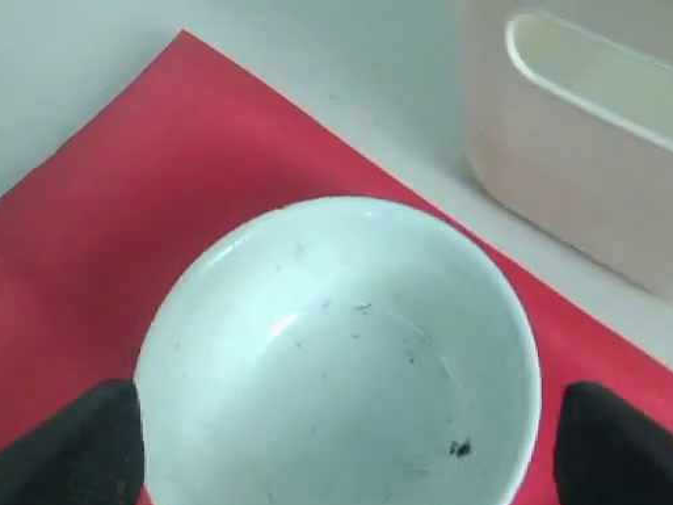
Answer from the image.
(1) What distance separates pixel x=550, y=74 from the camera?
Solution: Roughly 31.5 cm
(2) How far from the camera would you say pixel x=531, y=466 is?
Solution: Roughly 22.5 cm
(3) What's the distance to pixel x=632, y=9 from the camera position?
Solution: Roughly 15.4 cm
